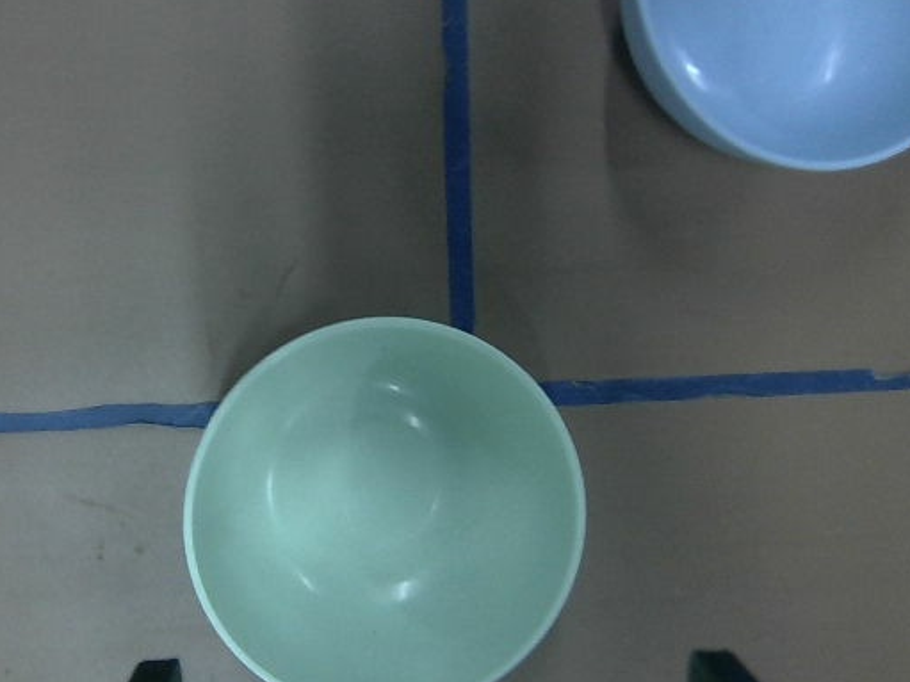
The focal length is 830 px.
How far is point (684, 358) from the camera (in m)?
0.337
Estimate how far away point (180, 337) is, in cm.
31.2
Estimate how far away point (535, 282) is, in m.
0.326
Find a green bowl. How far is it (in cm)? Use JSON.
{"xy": [383, 508], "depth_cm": 32.3}
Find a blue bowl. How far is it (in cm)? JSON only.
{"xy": [786, 54], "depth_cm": 32.5}
